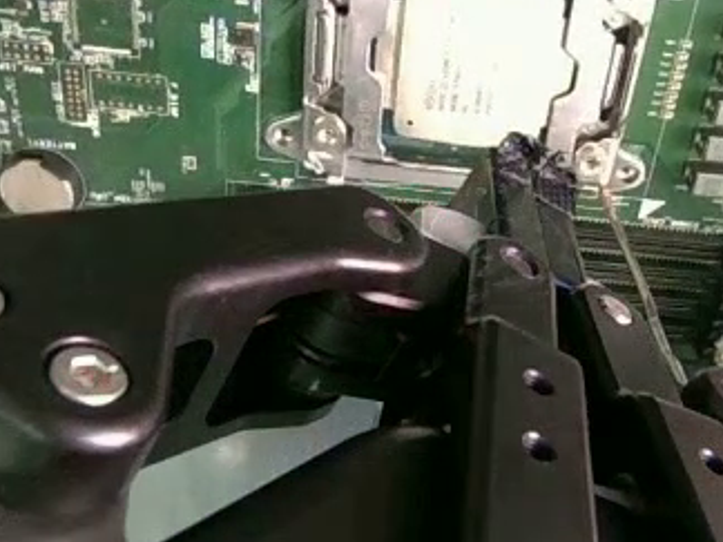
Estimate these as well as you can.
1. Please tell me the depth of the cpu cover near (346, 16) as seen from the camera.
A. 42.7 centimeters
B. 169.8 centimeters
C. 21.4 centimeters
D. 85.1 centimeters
C
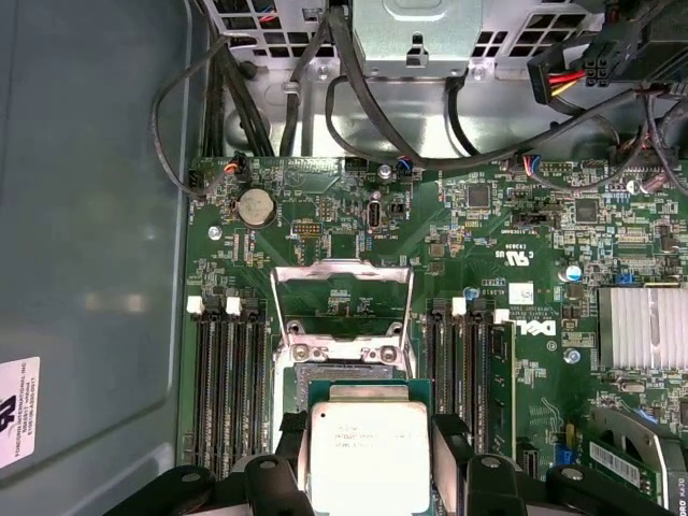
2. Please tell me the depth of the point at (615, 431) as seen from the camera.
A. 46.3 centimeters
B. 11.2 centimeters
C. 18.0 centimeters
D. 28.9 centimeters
C
